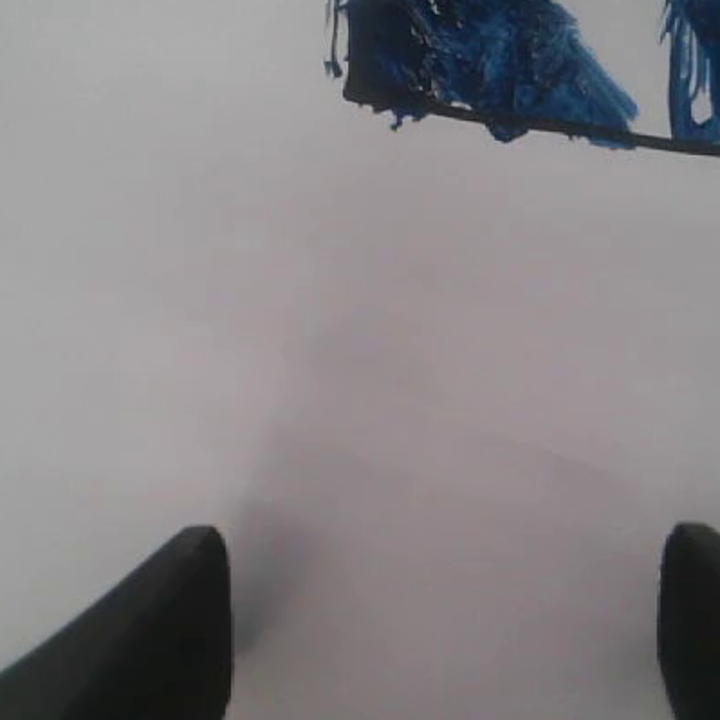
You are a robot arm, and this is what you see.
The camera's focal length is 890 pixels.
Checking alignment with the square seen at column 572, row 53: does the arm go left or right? Horizontally, the square seen at column 572, row 53 is offset from the gripper to the right.
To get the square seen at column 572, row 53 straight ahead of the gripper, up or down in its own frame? In the end effector's frame, the vertical direction toward the square seen at column 572, row 53 is up.
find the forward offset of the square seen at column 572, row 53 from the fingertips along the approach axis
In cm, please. In the gripper's forward direction, the gap from the tips to the square seen at column 572, row 53 measures 7 centimeters.
